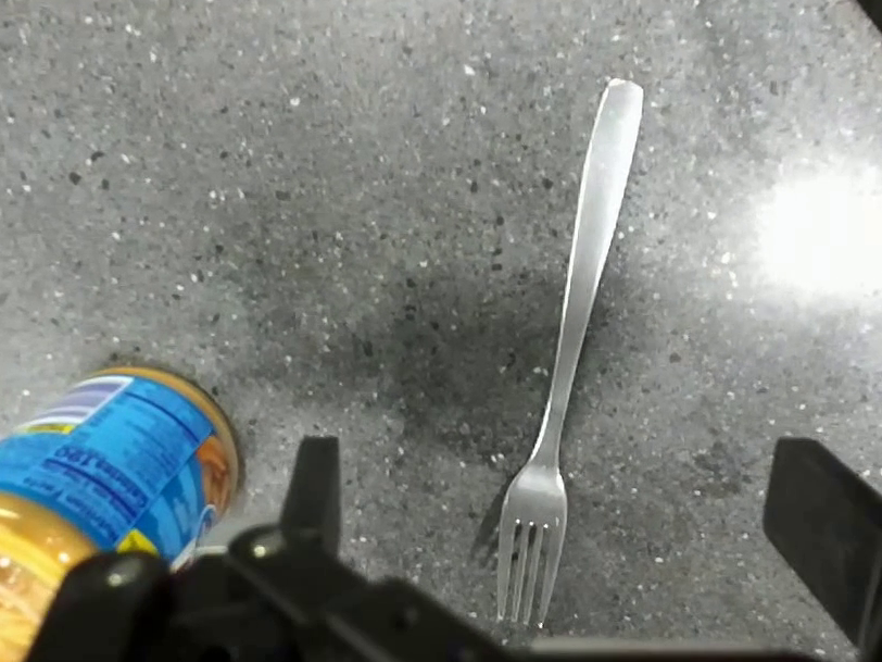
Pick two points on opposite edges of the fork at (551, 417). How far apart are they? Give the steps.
Real span: about 20.5 cm
Endpoints: (514, 623), (613, 80)
Apparent span = sqrt((613 - 514)^2 + (623 - 80)^2) = 552 px
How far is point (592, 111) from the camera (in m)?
0.252
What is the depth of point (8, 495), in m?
0.215
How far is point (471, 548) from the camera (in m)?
0.312
